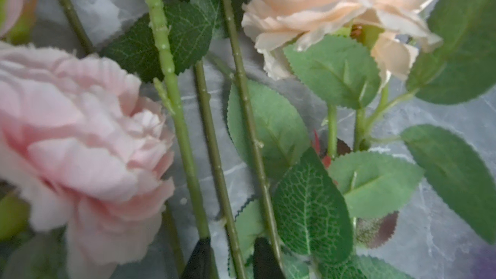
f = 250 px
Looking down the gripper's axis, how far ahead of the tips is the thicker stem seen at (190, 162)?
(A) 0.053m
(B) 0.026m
B
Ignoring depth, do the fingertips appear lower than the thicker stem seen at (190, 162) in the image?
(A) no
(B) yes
B
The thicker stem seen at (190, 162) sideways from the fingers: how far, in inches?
left: 0.7in
